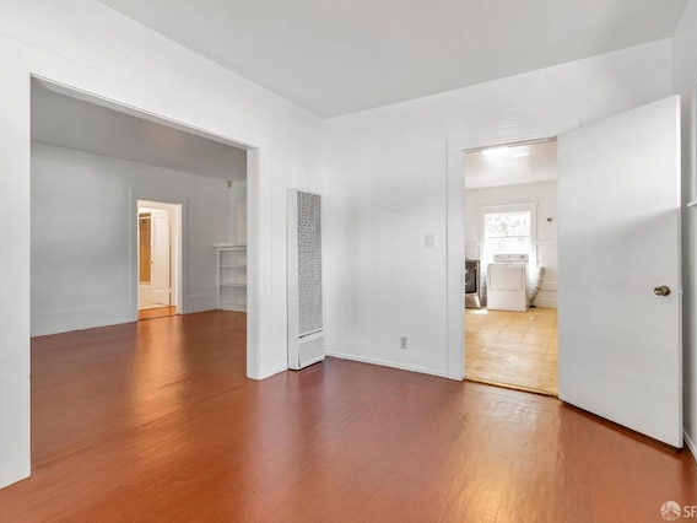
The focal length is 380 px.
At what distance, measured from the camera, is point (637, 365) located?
232cm

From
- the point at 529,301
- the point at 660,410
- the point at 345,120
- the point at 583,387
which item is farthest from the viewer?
the point at 529,301

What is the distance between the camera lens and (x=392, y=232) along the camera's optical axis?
376 cm

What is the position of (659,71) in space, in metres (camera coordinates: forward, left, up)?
(2.59, -2.14, 1.31)

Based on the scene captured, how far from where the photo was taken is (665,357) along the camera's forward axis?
220 centimetres

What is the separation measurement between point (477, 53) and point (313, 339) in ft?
9.43

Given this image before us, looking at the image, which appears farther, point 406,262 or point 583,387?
point 406,262

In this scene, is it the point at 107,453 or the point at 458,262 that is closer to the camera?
the point at 107,453

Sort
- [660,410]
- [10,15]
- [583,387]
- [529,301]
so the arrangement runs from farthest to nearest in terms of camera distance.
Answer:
[529,301], [583,387], [660,410], [10,15]

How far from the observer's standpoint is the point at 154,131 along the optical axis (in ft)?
14.9

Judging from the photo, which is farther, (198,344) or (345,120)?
(198,344)

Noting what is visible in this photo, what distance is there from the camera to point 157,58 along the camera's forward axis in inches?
100

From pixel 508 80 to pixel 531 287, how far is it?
5827 millimetres

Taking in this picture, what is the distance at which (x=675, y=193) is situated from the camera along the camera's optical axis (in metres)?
2.18

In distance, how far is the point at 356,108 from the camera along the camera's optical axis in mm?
3872

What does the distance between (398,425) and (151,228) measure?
7875 mm

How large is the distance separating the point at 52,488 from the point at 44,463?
0.30 metres

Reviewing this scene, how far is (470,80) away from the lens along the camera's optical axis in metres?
3.21

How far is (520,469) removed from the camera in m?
1.96

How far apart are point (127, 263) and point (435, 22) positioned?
5.85 m

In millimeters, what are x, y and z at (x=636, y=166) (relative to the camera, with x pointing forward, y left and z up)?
(2332, -1782, 589)

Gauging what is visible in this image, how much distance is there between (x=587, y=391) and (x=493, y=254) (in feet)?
20.0

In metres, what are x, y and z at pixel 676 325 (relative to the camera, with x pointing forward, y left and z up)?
(2.16, -1.89, -0.37)
